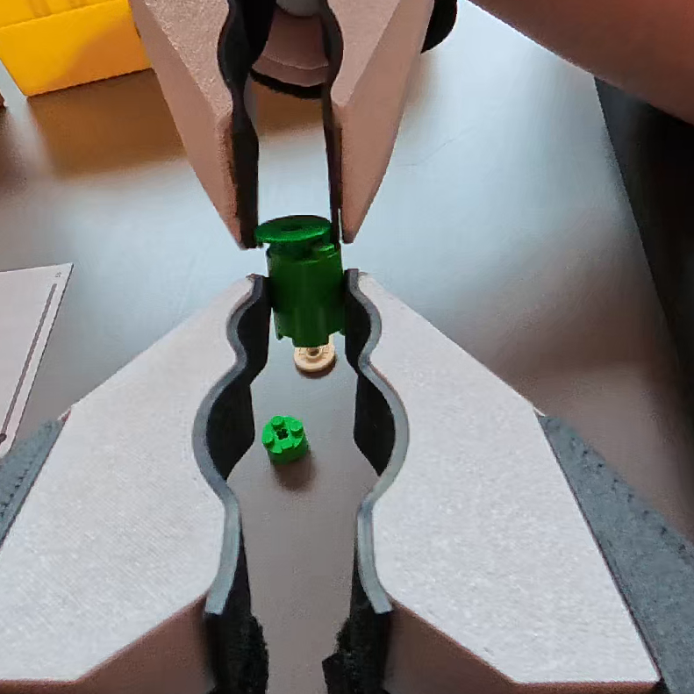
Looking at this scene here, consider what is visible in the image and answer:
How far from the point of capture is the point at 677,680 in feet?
0.21

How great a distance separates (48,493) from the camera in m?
0.08

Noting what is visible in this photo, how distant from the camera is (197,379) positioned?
0.10 m

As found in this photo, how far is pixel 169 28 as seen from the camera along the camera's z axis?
149 millimetres

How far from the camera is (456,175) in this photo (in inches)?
14.03

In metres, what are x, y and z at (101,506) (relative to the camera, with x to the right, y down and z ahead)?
(-0.029, 0.019, 0.081)

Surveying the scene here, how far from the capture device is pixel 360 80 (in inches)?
5.60

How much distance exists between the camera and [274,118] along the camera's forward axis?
41.5 cm

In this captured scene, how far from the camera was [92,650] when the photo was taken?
6.6 centimetres

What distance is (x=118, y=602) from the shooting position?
0.07 m
